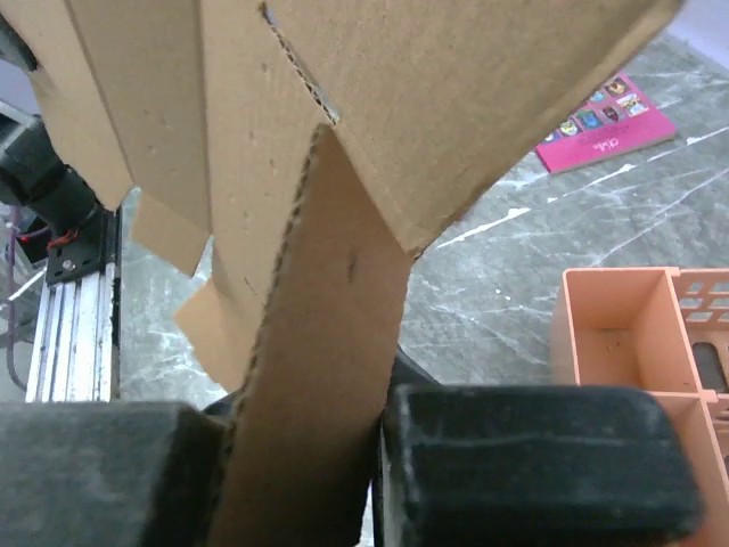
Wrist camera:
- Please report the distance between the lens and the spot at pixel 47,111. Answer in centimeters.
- Approx. 24.9 centimetres.
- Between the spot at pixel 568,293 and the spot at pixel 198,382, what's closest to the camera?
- The spot at pixel 568,293.
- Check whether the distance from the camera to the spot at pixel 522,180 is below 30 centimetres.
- No.
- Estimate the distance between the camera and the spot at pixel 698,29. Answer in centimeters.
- Approx. 51.4 centimetres.
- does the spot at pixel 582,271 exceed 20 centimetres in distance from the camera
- Yes.
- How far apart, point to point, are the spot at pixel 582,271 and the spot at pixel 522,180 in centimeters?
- Approx. 19.1 centimetres.
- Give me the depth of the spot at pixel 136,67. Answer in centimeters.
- Approx. 14.8 centimetres.
